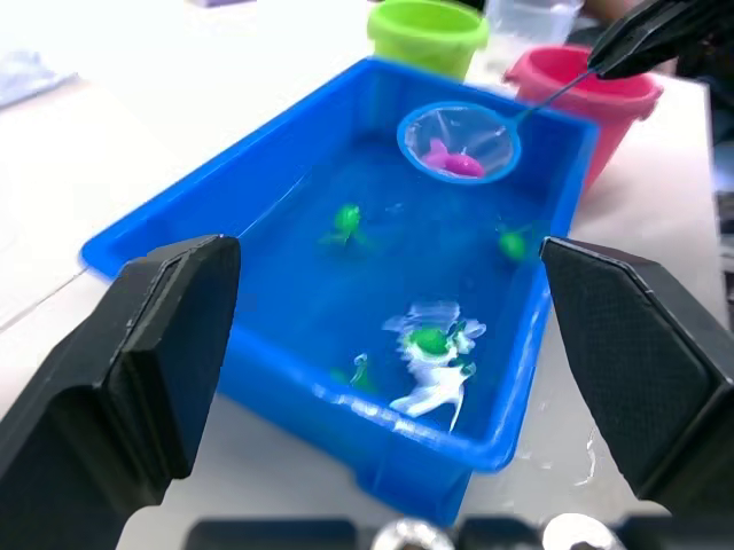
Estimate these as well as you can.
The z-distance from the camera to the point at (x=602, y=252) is 7.8 centimetres.
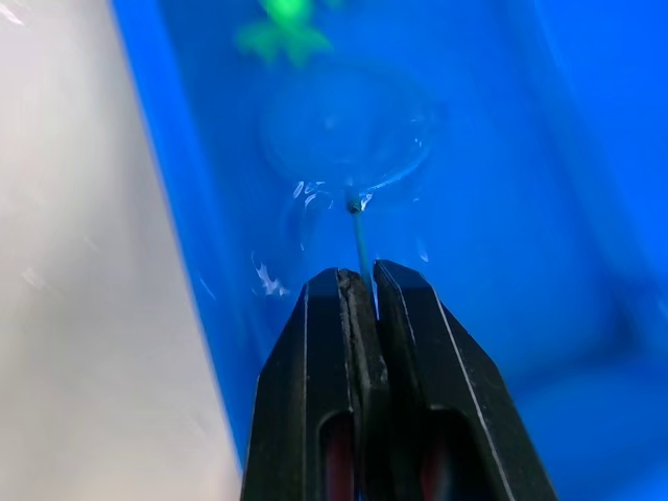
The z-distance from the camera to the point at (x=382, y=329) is 7.5 centimetres.
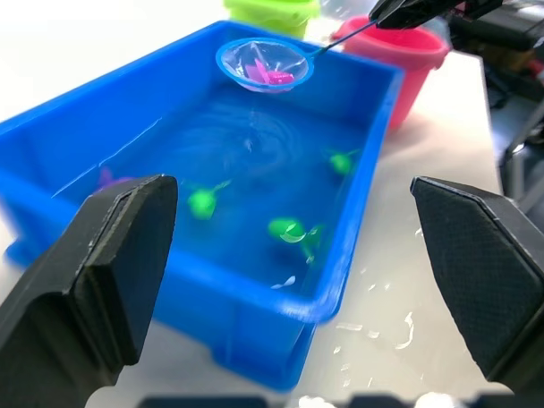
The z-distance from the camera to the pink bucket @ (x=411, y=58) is 33.4 centimetres.
